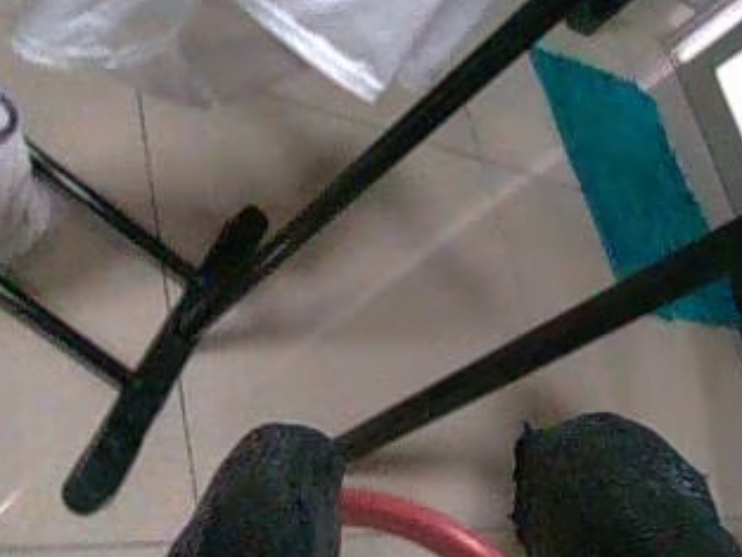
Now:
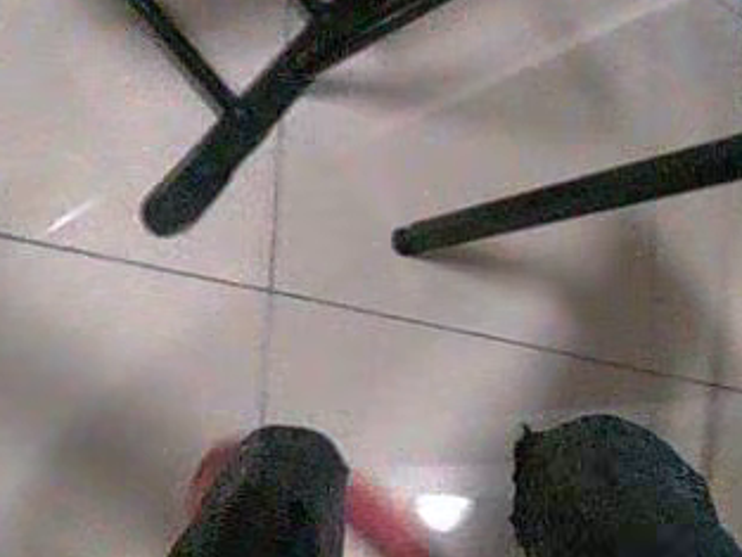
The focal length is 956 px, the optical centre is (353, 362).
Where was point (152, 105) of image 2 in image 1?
[53, 397]
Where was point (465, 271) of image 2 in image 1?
[390, 473]
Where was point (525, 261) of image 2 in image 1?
[443, 451]
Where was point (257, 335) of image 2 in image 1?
out of view
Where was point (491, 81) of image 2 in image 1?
[367, 299]
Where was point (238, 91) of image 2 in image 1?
[133, 365]
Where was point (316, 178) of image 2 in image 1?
[224, 426]
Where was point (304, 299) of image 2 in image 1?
hidden
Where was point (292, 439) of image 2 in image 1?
on the gripper
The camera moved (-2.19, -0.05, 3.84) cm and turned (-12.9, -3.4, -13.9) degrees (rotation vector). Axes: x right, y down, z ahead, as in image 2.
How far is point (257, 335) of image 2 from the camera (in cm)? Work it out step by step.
Same point in image 1: out of view, so can't triangulate
Estimated depth: about 84.1 cm
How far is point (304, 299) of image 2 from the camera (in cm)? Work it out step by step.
Same point in image 1: hidden, so can't triangulate
Estimated depth: about 87.4 cm
